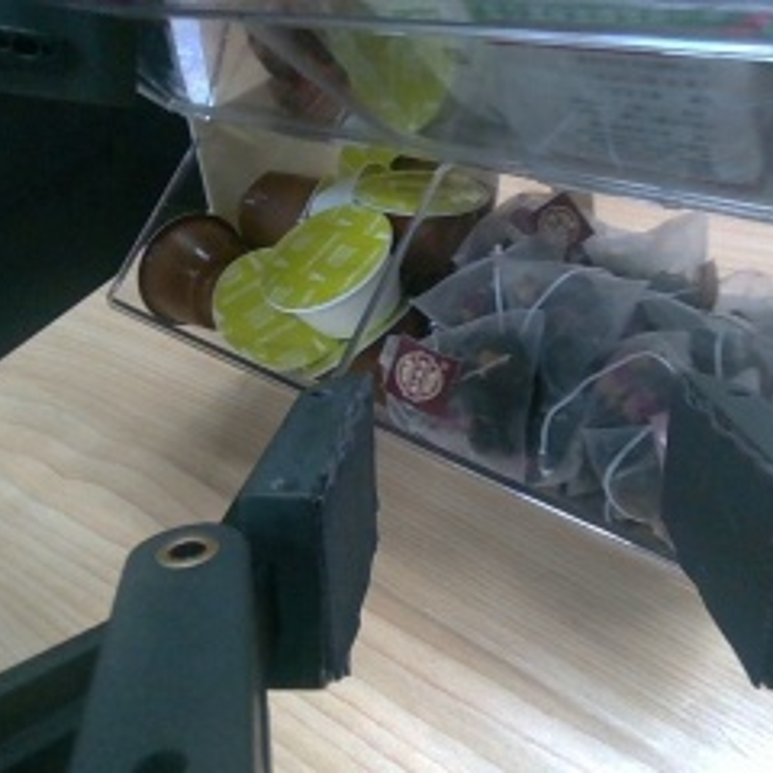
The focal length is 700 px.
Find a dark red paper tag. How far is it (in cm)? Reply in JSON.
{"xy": [423, 372], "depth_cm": 21.3}
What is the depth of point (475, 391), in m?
0.217
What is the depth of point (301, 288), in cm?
24.9
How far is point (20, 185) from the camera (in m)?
0.986
